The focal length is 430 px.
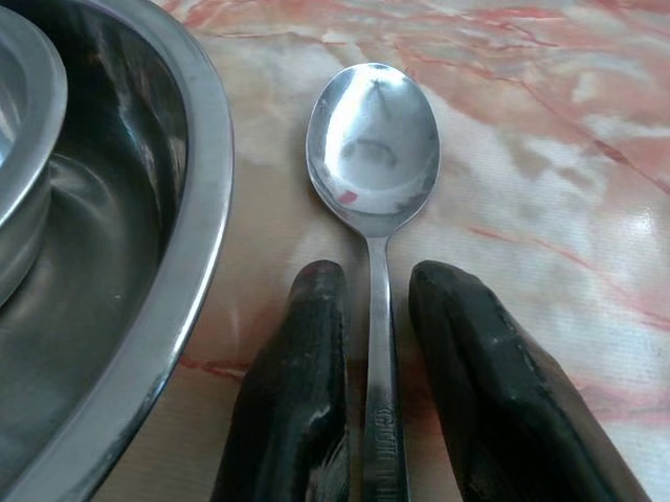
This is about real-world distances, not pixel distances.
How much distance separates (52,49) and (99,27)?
12mm

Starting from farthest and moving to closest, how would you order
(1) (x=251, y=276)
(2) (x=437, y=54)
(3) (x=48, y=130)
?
(2) (x=437, y=54) → (1) (x=251, y=276) → (3) (x=48, y=130)

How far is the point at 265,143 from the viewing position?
0.452 feet

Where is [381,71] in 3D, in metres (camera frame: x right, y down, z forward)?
(0.017, -0.062, 0.147)

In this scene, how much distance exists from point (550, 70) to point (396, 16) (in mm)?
71

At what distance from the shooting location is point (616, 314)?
109mm

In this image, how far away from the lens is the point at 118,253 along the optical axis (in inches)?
4.31

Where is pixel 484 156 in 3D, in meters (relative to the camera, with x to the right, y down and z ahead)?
(0.050, -0.030, 0.139)

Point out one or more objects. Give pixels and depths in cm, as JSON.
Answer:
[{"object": "wide steel bowl", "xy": [116, 261], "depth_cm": 10.8}, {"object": "polished steel spoon", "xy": [373, 157], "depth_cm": 13.6}]

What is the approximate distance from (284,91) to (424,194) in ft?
0.217

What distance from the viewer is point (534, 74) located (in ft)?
0.548

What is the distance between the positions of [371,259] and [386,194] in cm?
2.6

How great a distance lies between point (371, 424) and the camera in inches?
3.18

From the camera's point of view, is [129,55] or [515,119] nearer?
[129,55]

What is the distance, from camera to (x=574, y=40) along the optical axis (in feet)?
0.596

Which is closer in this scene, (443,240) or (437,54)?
(443,240)

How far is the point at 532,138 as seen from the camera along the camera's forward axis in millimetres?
146

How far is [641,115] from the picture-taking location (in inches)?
6.07
